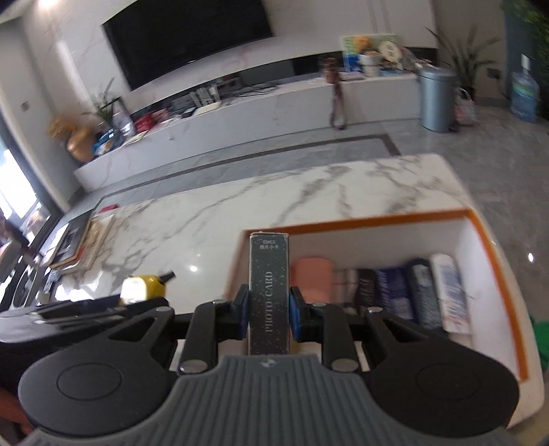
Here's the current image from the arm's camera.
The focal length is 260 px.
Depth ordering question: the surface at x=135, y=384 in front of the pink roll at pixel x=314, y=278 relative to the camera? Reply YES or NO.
YES
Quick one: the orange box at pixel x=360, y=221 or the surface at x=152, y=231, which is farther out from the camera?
surface at x=152, y=231
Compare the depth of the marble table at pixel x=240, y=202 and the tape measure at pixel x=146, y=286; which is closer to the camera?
tape measure
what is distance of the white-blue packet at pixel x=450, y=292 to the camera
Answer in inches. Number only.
10.5
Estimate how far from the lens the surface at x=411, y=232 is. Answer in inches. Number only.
11.4
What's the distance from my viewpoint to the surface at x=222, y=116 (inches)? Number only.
66.0
